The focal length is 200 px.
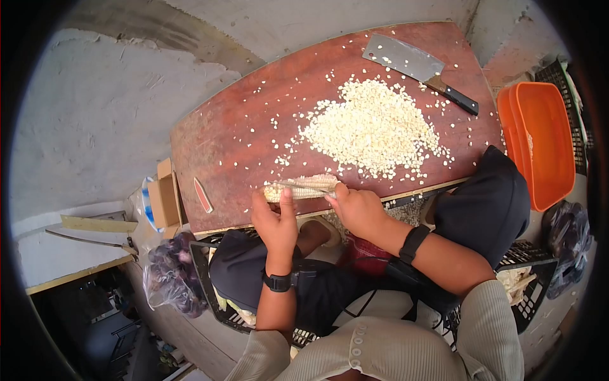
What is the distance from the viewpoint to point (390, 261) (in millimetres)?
306

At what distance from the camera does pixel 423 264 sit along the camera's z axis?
0.250 metres

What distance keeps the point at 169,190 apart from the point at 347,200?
2.821 feet

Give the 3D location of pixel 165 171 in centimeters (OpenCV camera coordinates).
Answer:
(-67.8, -9.9, 76.4)

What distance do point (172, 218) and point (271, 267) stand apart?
2.608 ft

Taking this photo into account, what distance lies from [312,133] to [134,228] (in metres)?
2.264

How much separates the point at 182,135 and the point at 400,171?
2.133 ft

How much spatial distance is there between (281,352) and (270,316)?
77 mm

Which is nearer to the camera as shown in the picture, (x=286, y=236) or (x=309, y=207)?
(x=286, y=236)

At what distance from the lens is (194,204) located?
57.2 centimetres

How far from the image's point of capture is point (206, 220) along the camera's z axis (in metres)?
0.563

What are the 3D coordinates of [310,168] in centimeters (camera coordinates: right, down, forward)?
(1.3, -5.1, 43.0)

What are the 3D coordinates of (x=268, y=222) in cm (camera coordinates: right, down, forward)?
(-5.6, 4.7, 29.6)

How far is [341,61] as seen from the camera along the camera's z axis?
362mm

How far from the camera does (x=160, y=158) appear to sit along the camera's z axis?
82.7 cm

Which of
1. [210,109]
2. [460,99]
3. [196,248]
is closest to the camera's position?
[460,99]

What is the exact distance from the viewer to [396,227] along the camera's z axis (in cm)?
30.4

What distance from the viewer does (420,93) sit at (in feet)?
1.063

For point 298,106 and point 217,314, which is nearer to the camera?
point 298,106

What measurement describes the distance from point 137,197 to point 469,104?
2121 mm

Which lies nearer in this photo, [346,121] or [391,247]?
[391,247]

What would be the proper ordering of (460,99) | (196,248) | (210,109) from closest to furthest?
(460,99) < (210,109) < (196,248)

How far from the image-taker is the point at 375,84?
0.346 m
